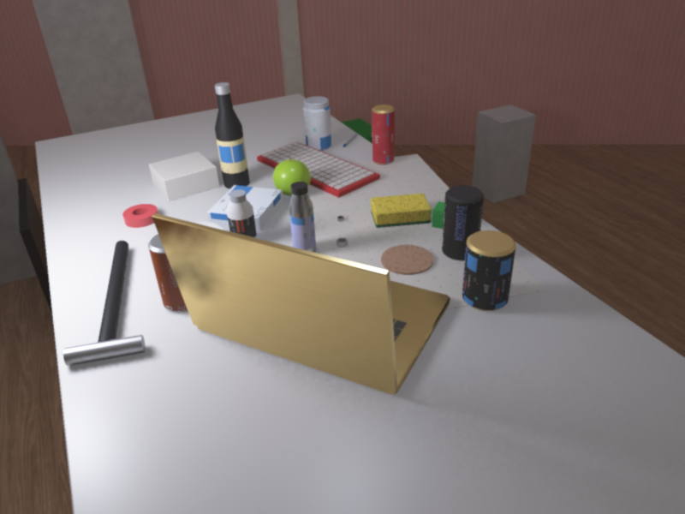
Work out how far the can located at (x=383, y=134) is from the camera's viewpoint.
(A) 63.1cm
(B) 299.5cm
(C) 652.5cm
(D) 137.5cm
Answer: (D) 137.5cm
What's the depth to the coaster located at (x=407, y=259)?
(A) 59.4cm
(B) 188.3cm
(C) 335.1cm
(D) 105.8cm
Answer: (D) 105.8cm
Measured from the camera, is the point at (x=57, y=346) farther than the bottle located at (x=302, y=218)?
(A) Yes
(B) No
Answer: (B) No
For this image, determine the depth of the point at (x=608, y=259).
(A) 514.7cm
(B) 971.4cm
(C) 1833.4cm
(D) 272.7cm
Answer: (D) 272.7cm
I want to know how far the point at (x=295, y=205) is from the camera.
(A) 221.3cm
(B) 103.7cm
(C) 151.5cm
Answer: (B) 103.7cm
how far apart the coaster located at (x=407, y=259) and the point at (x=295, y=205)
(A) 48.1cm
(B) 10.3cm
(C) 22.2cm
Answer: (C) 22.2cm
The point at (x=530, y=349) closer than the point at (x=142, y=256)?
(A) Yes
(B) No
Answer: (A) Yes
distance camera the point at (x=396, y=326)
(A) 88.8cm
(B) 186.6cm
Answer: (A) 88.8cm
